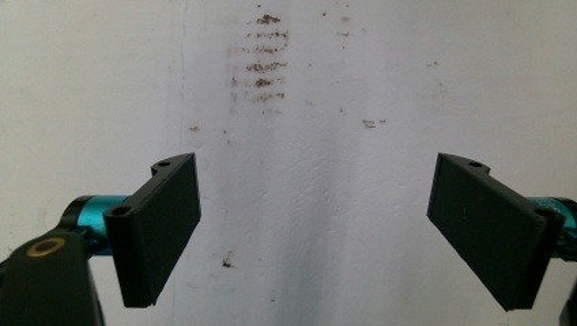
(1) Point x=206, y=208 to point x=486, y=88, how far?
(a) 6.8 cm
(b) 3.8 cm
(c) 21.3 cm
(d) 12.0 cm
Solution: (c) 21.3 cm
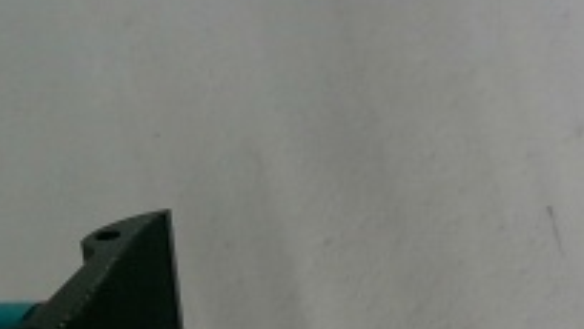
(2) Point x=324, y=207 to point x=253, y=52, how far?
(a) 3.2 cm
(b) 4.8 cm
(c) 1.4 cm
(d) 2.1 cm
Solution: (b) 4.8 cm
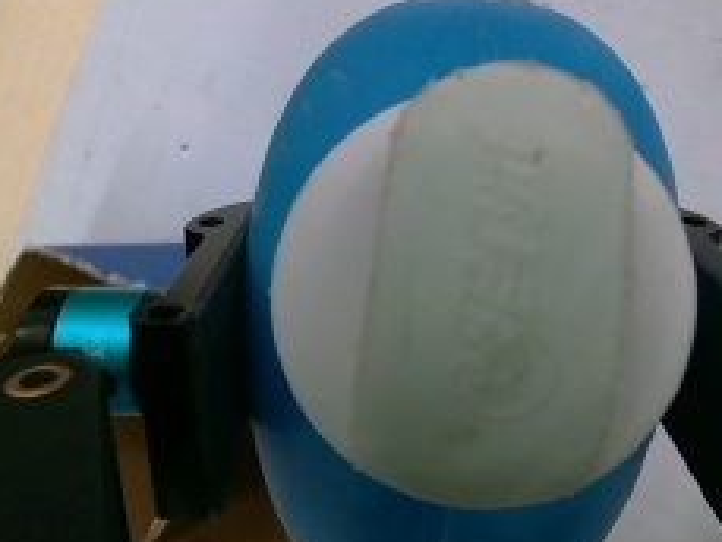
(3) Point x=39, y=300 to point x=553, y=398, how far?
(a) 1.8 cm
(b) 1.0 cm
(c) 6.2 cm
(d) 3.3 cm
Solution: (c) 6.2 cm
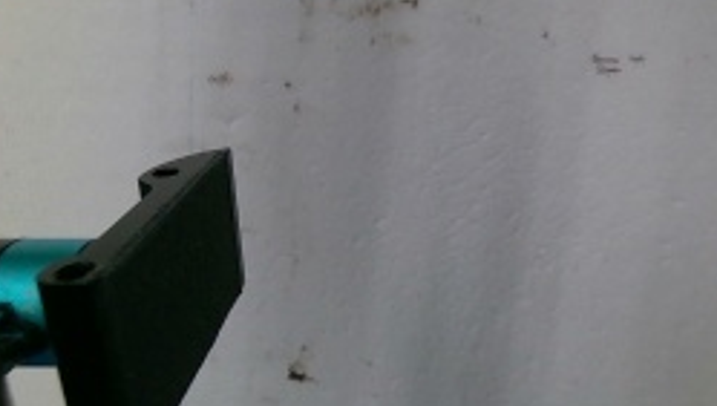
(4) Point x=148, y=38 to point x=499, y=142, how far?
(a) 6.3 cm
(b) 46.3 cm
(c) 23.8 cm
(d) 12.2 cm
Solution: (d) 12.2 cm
